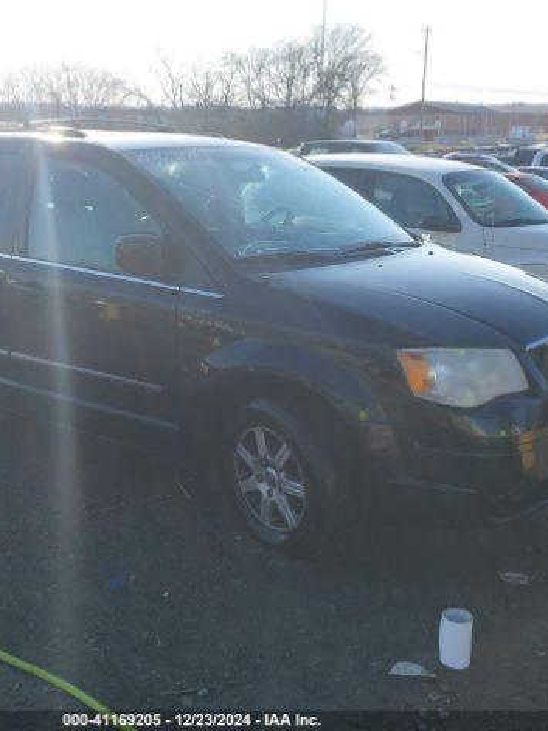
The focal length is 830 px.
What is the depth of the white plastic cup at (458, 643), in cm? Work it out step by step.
Endpoints: (457, 607), (454, 670)
Real span ≈ 22.7 cm
Span in pixels = √((457 − 454)² + (670 − 607)²) = 63 px
Distance = focal length × real span ÷ span in pixels = 830 × 22.7 ÷ 63 = 299.1 cm
